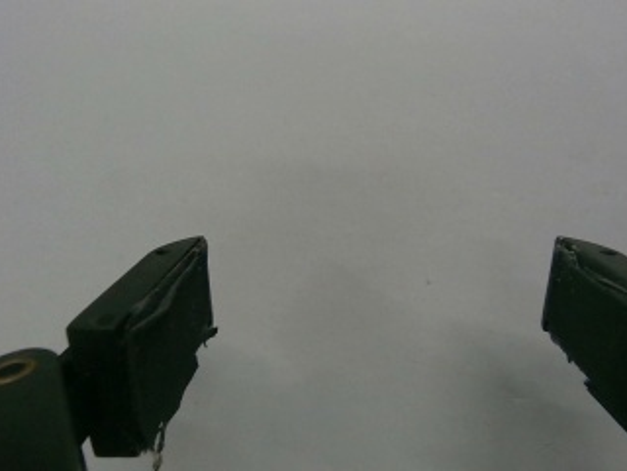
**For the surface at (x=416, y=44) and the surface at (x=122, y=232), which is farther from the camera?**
For the surface at (x=416, y=44) versus the surface at (x=122, y=232), the deeper object is the surface at (x=416, y=44).

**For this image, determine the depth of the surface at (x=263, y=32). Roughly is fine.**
From where the picture was taken, the surface at (x=263, y=32) is about 21 cm away.

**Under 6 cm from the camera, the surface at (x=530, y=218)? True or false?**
false

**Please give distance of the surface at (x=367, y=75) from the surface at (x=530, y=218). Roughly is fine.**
The vector from the surface at (x=367, y=75) to the surface at (x=530, y=218) has a length of 9 cm.

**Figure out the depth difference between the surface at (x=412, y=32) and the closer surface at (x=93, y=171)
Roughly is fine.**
Relative to the surface at (x=93, y=171), the surface at (x=412, y=32) is further back by 3 cm.

